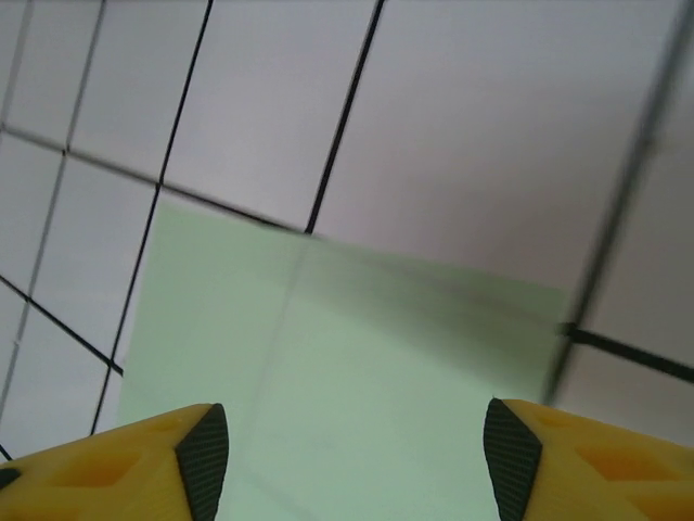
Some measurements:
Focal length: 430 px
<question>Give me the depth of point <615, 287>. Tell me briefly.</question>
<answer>11.8 cm or so.</answer>
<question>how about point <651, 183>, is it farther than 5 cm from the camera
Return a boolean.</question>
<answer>true</answer>
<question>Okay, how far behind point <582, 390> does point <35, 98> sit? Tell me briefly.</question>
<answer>Just about 17.6 cm.</answer>
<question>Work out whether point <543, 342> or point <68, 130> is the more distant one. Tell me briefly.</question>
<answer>Farther: point <68, 130></answer>
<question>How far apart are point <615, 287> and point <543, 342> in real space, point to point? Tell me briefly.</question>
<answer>2.5 cm or so.</answer>
